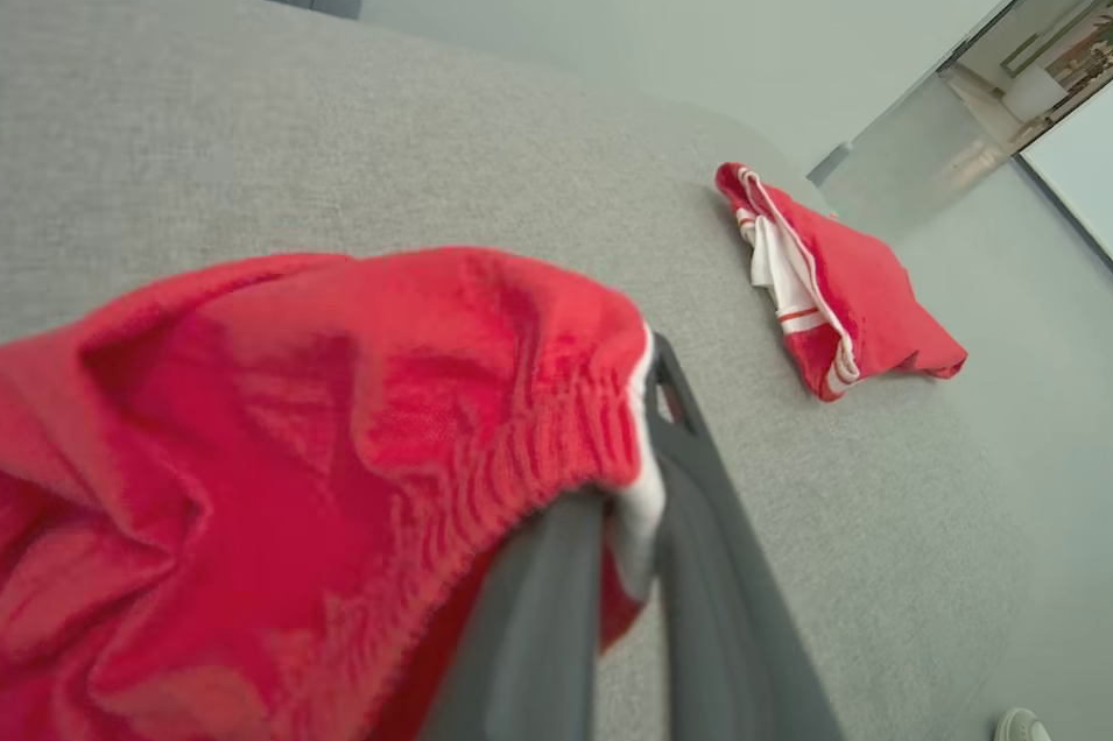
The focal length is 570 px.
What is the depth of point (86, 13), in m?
0.226
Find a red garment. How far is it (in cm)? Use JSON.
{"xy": [863, 331], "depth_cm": 35.1}
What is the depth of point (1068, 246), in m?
2.928
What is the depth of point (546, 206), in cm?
30.3
